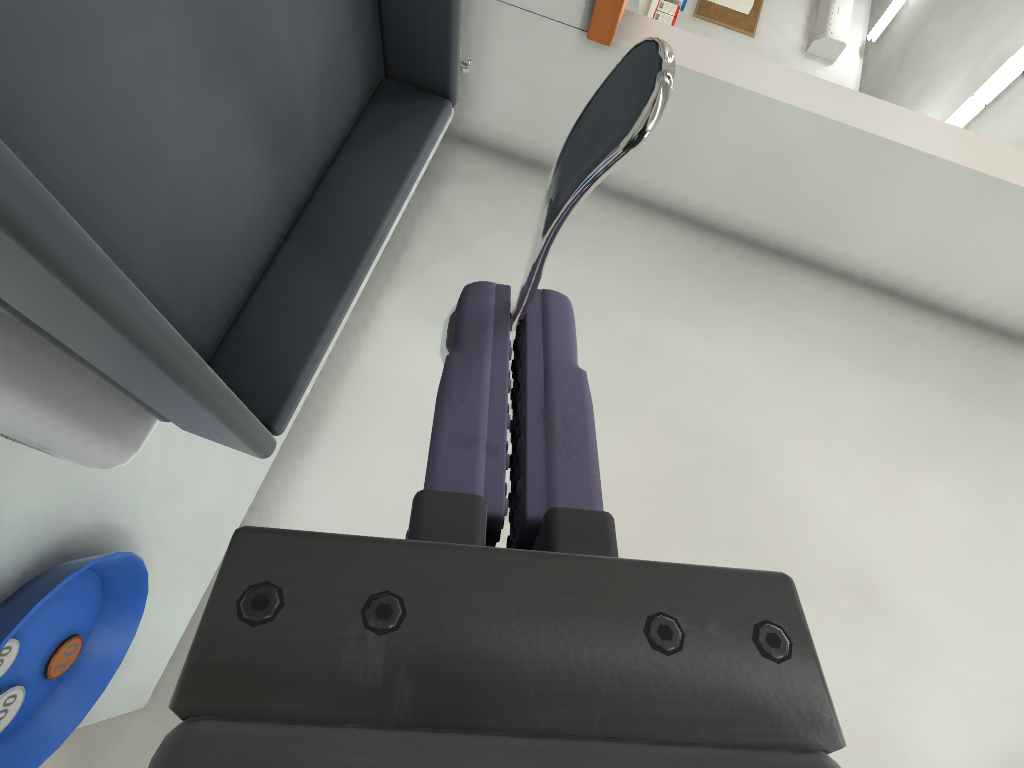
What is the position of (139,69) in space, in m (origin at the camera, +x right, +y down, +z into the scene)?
(-0.079, -0.066, 0.124)

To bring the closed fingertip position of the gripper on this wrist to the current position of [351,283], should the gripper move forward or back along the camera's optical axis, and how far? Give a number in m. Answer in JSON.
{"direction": "forward", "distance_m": 0.076}

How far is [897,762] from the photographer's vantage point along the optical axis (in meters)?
0.537

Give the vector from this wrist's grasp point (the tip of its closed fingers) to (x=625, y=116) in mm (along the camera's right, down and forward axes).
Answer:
(9, -7, -81)

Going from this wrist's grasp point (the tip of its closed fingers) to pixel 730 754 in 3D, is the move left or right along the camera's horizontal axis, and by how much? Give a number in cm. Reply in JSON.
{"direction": "right", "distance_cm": 2.2}

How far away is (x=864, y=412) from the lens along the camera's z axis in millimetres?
667

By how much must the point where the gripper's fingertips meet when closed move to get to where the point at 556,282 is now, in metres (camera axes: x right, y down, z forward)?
(0.052, -0.103, 0.553)

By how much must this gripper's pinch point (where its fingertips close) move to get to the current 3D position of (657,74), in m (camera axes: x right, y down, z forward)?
(0.011, -0.009, -0.084)

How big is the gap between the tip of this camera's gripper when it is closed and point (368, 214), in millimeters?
112

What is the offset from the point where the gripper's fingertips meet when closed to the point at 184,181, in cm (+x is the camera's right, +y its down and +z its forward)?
(-8.4, -3.6, 2.0)

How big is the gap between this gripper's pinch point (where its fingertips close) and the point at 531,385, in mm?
30

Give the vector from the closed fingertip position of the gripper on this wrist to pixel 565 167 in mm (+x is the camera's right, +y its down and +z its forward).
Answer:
(5, -7, -69)

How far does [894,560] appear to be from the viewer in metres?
0.607

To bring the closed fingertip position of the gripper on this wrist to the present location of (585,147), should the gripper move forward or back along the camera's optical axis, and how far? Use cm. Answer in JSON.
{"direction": "back", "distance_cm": 7.4}

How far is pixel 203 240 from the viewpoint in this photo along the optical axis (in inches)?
6.52

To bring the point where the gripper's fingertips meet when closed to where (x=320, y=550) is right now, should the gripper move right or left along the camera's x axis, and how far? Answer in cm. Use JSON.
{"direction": "left", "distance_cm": 2.2}

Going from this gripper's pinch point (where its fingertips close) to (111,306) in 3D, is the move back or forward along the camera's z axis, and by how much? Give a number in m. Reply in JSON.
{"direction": "back", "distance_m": 0.034}

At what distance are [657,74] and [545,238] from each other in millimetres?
28
